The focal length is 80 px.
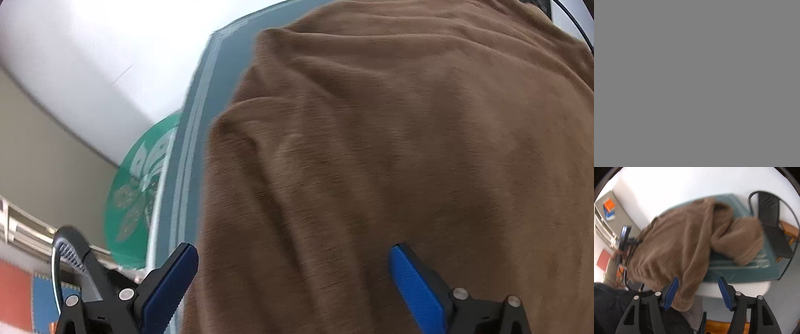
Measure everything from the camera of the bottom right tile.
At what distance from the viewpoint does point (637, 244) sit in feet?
1.07

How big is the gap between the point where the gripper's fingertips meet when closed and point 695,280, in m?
0.01

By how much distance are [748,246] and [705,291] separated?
0.423 feet

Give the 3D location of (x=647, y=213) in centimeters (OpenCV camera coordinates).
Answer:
(-72.3, -62.3, 83.1)

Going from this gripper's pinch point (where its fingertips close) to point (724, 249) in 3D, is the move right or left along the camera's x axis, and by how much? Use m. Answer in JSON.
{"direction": "right", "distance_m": 0.055}

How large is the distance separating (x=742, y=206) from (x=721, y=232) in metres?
0.28

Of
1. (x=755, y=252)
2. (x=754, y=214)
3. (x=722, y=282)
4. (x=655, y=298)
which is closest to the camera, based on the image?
(x=655, y=298)

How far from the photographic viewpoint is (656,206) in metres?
0.76

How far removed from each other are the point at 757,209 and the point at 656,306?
951 millimetres

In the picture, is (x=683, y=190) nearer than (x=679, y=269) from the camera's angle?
No

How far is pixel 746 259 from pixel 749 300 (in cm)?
10.2

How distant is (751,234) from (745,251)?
0.144ft

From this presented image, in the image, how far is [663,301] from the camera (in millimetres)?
62

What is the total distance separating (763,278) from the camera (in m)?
0.12

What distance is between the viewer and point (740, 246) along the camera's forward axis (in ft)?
0.48

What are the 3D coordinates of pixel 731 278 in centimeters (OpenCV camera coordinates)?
(6.6, 4.3, 14.6)

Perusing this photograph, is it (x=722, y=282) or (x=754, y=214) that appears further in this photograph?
(x=754, y=214)

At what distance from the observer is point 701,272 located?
0.14 meters

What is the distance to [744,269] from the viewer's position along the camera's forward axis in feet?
0.47

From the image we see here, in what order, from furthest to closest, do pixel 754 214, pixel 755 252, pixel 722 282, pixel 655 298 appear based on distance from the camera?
pixel 754 214, pixel 755 252, pixel 722 282, pixel 655 298

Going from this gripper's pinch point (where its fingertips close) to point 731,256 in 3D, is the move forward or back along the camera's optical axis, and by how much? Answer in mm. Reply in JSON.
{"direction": "forward", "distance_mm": 34}

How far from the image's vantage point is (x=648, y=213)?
83.3 cm

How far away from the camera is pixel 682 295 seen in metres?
0.13

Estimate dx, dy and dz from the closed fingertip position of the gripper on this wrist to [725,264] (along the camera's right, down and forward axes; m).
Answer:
(0.059, -0.019, 0.037)

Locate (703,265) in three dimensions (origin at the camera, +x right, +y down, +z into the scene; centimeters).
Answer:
(1.0, 1.7, 15.0)

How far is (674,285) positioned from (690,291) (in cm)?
5.0

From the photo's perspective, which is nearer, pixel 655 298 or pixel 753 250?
pixel 655 298
